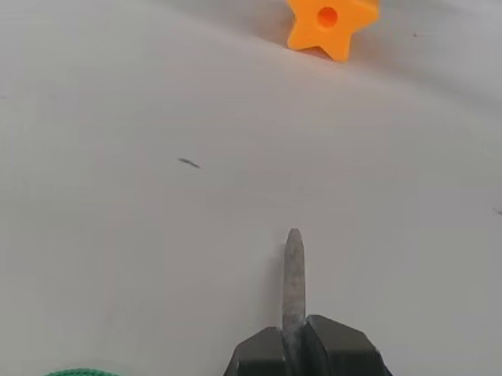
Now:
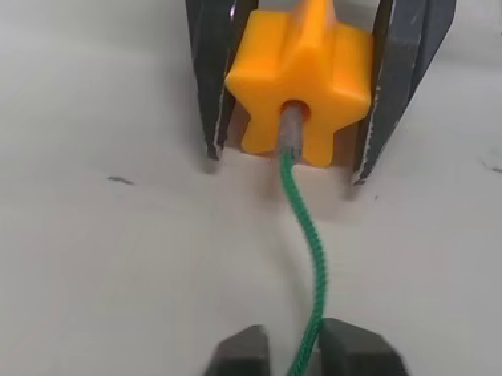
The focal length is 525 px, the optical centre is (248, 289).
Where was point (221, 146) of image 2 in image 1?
moved
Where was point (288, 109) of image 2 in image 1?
moved
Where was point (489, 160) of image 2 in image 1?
[497, 207]
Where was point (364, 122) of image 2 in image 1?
moved
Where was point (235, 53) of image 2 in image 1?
moved
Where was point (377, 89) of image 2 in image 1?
moved
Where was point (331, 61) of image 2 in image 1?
moved
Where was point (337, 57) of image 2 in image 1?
moved
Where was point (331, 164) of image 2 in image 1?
moved
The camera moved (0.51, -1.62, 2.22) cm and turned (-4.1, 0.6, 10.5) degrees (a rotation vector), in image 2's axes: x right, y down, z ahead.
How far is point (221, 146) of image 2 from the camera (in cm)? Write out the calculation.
In image 1: it moved, so can't triangulate
Depth by eye ≈ 12.3 cm
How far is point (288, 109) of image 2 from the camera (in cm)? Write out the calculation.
In image 1: it moved, so can't triangulate
Depth by eye ≈ 11.8 cm
